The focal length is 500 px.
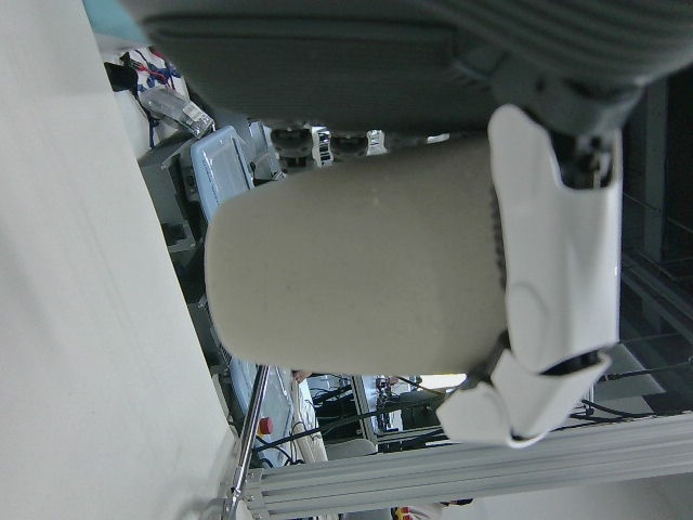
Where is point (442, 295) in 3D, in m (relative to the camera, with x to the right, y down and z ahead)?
(0.019, 0.008, 0.101)

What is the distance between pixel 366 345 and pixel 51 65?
0.418 m

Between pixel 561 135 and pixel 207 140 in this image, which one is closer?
pixel 561 135

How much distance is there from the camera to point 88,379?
38.2 centimetres

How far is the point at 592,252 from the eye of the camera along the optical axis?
0.078 meters

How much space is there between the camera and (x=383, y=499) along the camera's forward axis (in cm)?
61.2

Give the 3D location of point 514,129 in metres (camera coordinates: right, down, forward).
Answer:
(0.025, -0.019, 0.076)

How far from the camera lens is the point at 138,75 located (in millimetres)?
717

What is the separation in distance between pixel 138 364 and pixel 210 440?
16.5cm

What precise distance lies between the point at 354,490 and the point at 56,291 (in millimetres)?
422

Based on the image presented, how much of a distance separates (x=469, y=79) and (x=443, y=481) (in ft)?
1.993

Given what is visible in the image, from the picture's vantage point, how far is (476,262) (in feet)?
0.327

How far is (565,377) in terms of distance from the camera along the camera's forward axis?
0.087 metres

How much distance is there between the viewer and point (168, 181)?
631mm

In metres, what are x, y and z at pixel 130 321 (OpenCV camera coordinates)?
(-0.197, 0.058, 0.453)

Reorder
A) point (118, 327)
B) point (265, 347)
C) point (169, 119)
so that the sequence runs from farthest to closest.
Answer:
1. point (169, 119)
2. point (118, 327)
3. point (265, 347)

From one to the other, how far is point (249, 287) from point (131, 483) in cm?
37.9

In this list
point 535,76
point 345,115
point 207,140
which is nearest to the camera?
point 535,76

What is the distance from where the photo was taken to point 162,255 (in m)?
0.535

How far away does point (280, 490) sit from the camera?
0.627 meters

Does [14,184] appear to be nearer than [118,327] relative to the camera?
Yes

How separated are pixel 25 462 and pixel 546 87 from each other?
366mm

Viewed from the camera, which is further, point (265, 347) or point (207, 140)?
point (207, 140)
